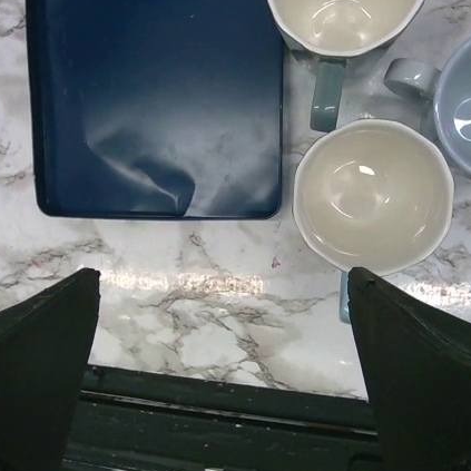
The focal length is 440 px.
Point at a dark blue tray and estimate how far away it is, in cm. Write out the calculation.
Pixel: (154, 47)
Edges: (30, 85), (281, 85)
Apparent span = 281 - 30 = 251 px
Real span: about 21.3 cm
Distance from the camera = focal length * real span / apparent span = 440 * 21.3 / 251 = 37.3 cm
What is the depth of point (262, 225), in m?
0.356
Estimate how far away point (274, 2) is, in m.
0.226
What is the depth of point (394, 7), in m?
0.224
